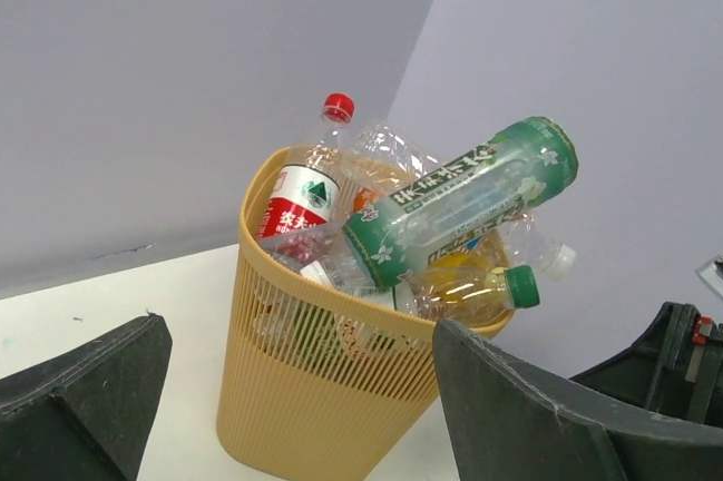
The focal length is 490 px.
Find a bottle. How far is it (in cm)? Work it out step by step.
Pixel: (515, 172)
Edges: (317, 282), (569, 140)
Apparent size = √((569 − 317)² + (282 − 140)²) = 289 px
Actual size ≈ 20.9 cm
Distance = focal length × actual size ÷ apparent size = 490 × 20.9 ÷ 289 = 35.4 cm
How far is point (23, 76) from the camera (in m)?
0.513
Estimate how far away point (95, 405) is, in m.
0.101
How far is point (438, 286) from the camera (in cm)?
38.3
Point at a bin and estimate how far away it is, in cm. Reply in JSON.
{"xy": [329, 390], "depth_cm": 42.6}
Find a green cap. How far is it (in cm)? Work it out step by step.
Pixel: (518, 277)
Edges: (516, 267), (529, 306)
Apparent size = √((529 − 516)² + (306 − 267)²) = 41 px
Actual size ≈ 3.0 cm
Distance = focal length × actual size ÷ apparent size = 490 × 3.0 ÷ 41 = 35.9 cm
